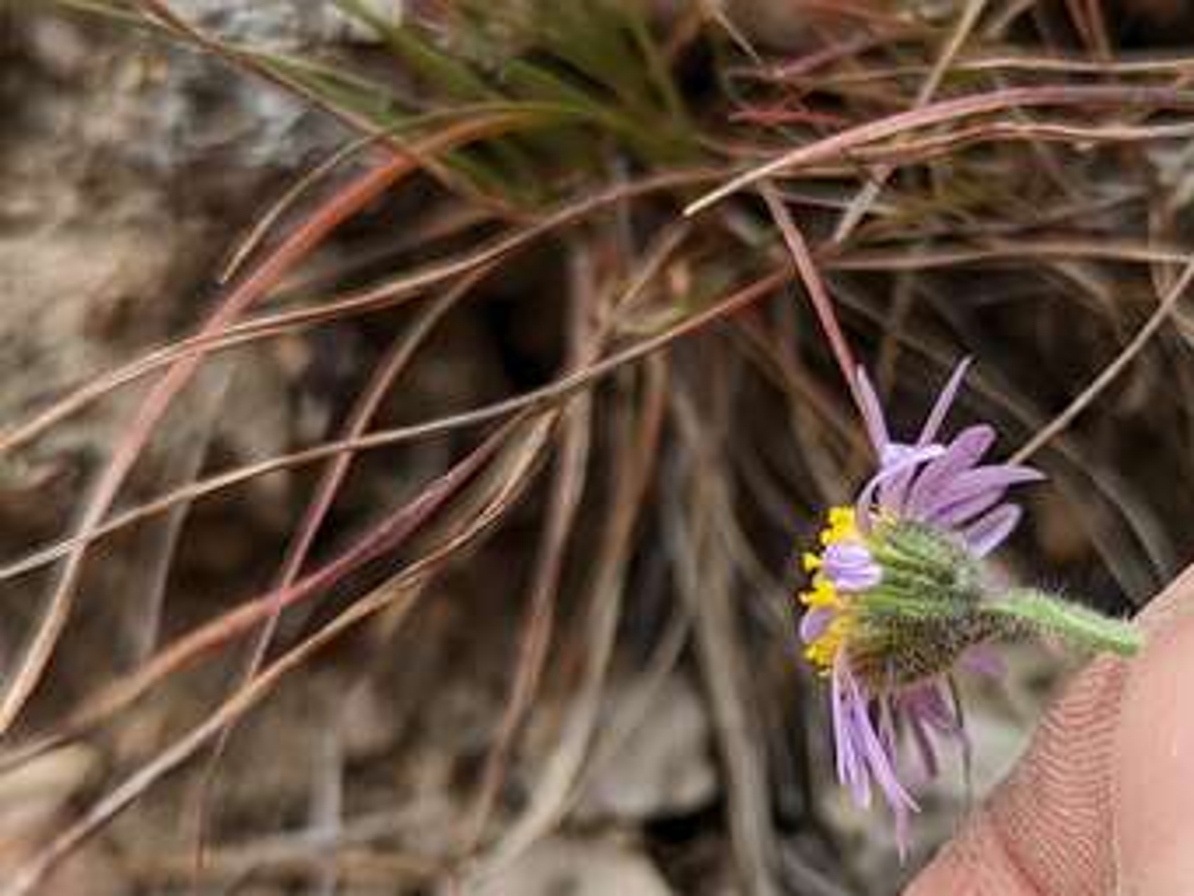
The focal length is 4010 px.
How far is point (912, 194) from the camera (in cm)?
17.9
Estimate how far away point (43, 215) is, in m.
0.18
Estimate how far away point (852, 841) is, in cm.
19.0
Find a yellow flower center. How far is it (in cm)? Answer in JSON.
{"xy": [831, 593], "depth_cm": 16.0}
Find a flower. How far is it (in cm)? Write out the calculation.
Position in the image: (905, 596)
Edges: (866, 803), (964, 362)
Apparent size = √((964 - 866)² + (803 - 362)²) = 452 px
Physical size ≈ 1.8 cm
Depth = focal length × physical size / apparent size = 4010 × 1.8 / 452 = 16.0 cm
